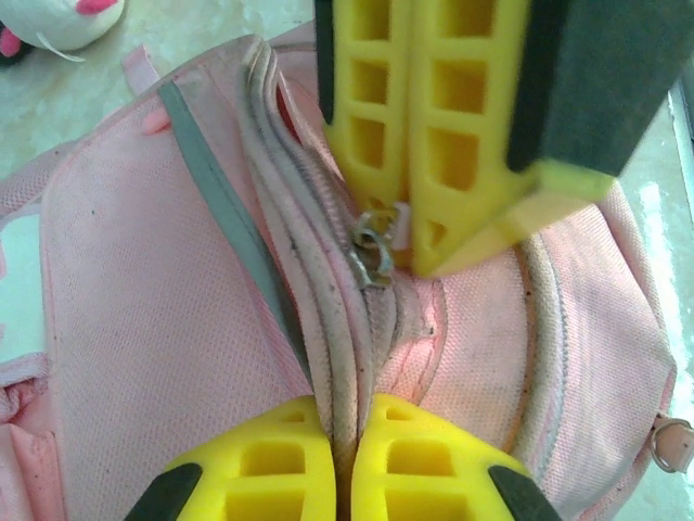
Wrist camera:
<question>Find the distance between the point at (75,366) and the camera. Report lengths in inches.</question>
<answer>About 6.1 inches.</answer>
<question>What's the depth of the point at (454,456) in this frame in inches?</question>
<answer>About 2.6 inches.</answer>
<question>Which of these two is further from the camera: the point at (43,365), the point at (503,177)?</question>
<answer>The point at (43,365).</answer>
<question>Which of these two is further from the camera: the point at (511,154), the point at (553,386)?</question>
<answer>The point at (553,386).</answer>
<question>Could you work out the distance between the point at (511,154) and the point at (454,456) in inches?</question>
<answer>About 1.9 inches.</answer>
